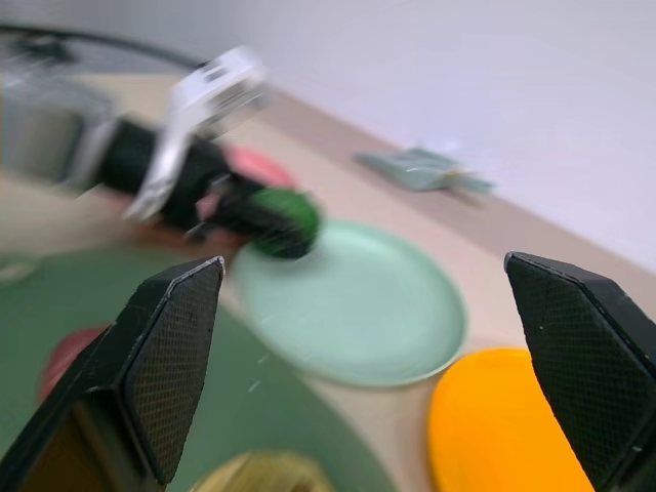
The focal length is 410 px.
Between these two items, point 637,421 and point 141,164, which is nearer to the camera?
point 637,421

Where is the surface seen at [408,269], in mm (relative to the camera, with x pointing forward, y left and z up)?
(381, -79, -23)

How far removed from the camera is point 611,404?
64 mm

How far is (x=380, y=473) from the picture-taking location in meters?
0.222

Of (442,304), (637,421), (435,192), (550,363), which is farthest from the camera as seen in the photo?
(435,192)

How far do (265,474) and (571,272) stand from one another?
4.78 inches

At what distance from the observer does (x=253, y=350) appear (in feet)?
0.892

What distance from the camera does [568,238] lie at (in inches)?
22.05

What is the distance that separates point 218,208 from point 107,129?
8.4 cm

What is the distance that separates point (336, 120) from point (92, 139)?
1.864ft

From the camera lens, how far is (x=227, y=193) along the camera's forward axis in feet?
0.934

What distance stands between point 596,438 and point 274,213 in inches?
9.73

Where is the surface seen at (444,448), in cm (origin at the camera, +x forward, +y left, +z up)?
(23.6, -7.1, -12.0)

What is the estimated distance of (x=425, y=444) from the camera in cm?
24.4

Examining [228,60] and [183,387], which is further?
[228,60]

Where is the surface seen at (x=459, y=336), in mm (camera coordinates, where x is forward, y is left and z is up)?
(302, -101, -69)

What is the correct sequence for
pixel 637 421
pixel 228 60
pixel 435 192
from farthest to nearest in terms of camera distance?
pixel 435 192 > pixel 228 60 > pixel 637 421

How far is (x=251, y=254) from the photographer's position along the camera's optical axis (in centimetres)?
33.8

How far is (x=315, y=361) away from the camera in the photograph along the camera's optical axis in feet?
0.900

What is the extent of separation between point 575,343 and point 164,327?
73mm

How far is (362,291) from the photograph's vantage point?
13.87 inches

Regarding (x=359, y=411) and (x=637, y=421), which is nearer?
(x=637, y=421)

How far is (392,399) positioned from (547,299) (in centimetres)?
20.6
